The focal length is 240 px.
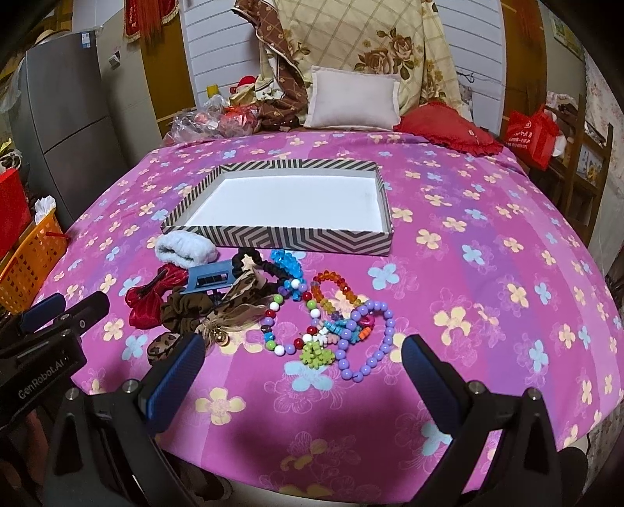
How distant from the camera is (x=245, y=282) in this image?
0.687 feet

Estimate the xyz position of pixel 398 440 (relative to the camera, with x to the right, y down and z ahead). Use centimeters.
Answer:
(7.7, 13.7, 14.0)

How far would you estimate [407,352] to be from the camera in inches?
3.96

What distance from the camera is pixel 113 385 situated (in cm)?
18.2

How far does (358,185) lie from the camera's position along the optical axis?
41.0 cm

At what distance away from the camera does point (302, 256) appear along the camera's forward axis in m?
0.296

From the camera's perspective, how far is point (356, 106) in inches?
31.70

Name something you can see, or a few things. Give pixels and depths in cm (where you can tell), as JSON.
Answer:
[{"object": "bed", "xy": [487, 273], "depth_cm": 24.4}, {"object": "bead bracelets", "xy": [332, 323]}, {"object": "tray", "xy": [272, 236], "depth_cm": 28.9}]

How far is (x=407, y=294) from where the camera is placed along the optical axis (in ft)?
0.785

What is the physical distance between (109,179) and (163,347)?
1.499 meters

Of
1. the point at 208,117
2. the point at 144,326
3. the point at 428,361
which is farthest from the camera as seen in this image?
the point at 208,117

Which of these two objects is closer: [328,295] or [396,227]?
[328,295]

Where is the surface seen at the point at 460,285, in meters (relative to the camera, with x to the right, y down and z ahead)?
(0.190, 0.022, 0.237)

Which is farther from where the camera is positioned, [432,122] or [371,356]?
[432,122]

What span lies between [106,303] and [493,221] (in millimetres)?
531

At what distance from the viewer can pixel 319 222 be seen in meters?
0.341

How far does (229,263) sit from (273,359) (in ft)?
0.386

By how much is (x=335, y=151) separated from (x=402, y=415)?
1.829ft
